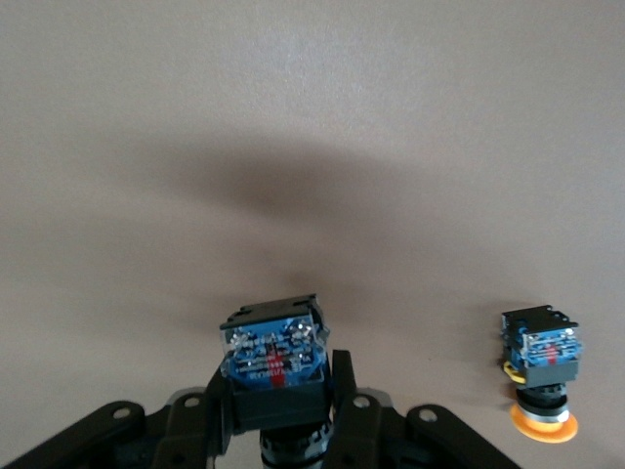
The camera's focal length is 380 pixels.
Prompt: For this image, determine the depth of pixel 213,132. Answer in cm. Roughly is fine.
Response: Close to 21cm.

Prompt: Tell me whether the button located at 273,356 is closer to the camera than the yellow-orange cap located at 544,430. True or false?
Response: true

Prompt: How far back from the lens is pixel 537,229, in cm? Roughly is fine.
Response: 23cm or so.

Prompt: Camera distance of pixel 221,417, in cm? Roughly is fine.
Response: 12cm.

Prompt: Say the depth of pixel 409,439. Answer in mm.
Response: 106mm from the camera.

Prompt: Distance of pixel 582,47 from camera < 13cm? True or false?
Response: false

